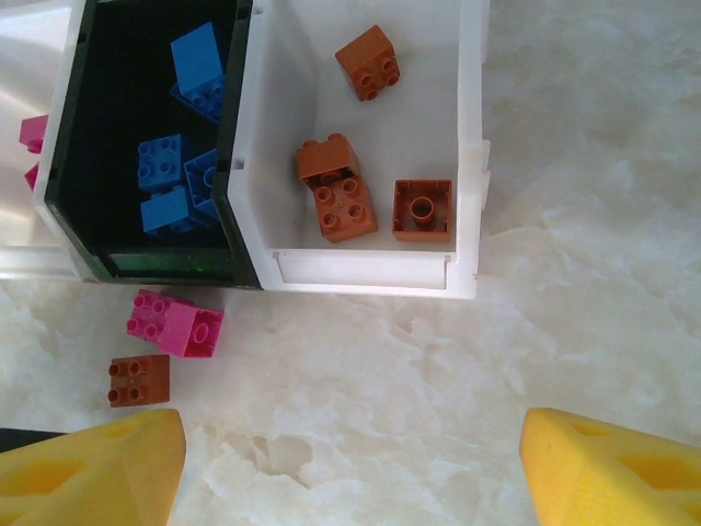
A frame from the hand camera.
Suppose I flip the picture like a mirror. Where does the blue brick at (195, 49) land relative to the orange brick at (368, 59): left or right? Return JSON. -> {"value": "right"}
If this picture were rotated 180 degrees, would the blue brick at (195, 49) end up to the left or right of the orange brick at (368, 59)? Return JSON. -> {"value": "right"}
